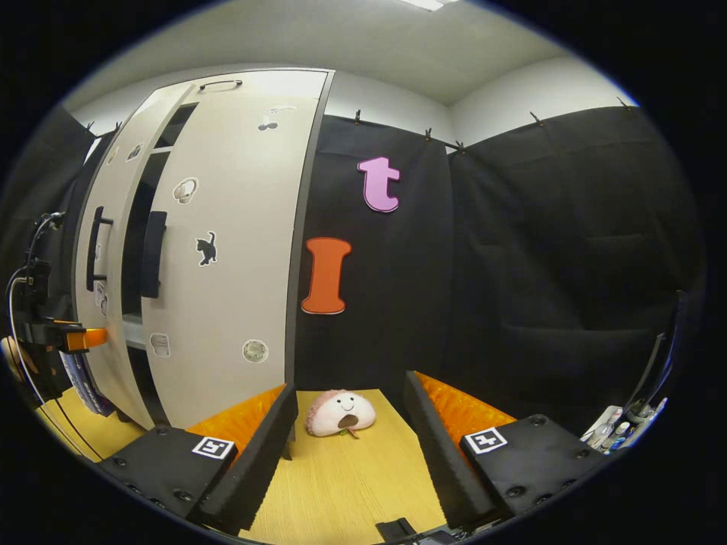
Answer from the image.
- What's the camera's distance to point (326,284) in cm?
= 89.1
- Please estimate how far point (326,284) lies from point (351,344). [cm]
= 28.5
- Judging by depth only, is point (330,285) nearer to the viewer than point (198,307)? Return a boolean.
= false
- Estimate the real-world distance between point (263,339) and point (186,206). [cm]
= 29.0
